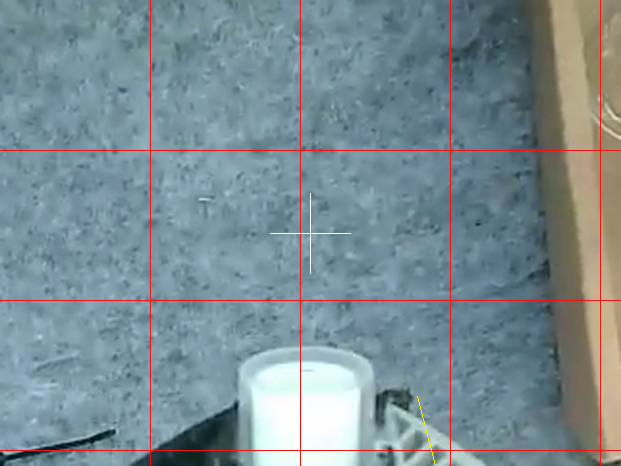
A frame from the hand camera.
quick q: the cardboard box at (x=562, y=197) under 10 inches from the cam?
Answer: yes
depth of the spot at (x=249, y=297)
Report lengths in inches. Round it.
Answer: around 8 inches
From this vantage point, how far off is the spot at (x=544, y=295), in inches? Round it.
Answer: around 8 inches
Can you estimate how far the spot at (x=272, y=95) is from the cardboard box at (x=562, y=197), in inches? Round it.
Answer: around 3 inches
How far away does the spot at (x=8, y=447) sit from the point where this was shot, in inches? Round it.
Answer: around 9 inches
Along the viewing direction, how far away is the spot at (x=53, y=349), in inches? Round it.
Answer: around 9 inches
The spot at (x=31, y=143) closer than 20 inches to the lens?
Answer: yes
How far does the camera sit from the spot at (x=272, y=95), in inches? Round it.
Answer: around 8 inches
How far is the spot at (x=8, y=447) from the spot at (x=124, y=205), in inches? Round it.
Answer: around 3 inches
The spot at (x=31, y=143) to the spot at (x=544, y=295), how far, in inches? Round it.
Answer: around 5 inches
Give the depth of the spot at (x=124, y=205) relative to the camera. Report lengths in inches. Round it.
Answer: around 9 inches
